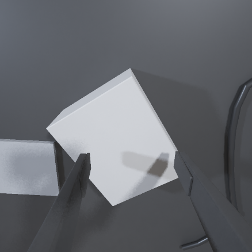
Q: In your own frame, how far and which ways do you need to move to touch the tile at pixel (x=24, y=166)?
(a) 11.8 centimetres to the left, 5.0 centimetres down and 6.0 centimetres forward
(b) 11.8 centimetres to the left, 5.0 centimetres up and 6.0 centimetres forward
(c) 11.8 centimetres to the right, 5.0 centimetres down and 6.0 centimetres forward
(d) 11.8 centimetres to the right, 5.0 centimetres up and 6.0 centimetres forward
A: a
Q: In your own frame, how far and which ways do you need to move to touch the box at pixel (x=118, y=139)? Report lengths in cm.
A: 1.0 centimetres to the left, 0.9 centimetres up and 1.5 centimetres forward
